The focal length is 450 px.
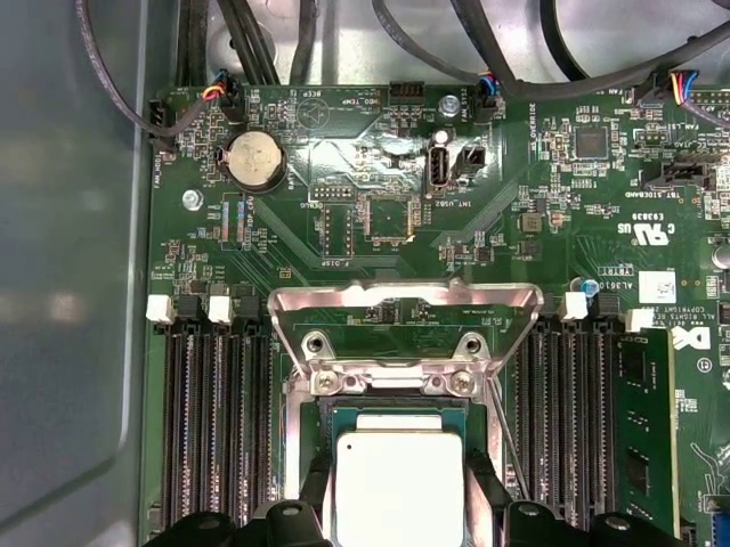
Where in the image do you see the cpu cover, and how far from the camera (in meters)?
(400, 292), 0.162 meters

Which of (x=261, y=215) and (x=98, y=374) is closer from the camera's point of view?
(x=98, y=374)

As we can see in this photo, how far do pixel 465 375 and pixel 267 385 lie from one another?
7.0cm

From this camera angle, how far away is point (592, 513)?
152mm

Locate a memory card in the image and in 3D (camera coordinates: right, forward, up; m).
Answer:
(645, 423), at (0.086, 0.137, -0.044)

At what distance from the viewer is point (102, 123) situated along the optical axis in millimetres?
142

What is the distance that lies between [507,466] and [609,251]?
8.5 centimetres

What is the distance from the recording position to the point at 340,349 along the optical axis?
161 millimetres

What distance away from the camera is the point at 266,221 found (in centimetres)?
16.5

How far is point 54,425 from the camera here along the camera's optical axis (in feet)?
0.399

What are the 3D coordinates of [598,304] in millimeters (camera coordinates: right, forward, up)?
(75, 144, -8)

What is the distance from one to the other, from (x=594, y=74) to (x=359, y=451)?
0.559 feet

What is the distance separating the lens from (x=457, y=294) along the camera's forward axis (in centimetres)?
16.2

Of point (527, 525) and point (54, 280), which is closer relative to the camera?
point (527, 525)

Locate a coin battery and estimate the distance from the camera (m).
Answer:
(252, 160), 0.161 m

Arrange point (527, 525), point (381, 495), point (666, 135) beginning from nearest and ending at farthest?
point (527, 525) < point (381, 495) < point (666, 135)

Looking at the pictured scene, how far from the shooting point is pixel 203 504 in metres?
0.158

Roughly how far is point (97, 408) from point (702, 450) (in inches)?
8.03

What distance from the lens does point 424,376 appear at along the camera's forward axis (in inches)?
6.19

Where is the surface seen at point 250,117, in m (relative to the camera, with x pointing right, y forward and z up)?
(-0.042, 0.168, 0.060)
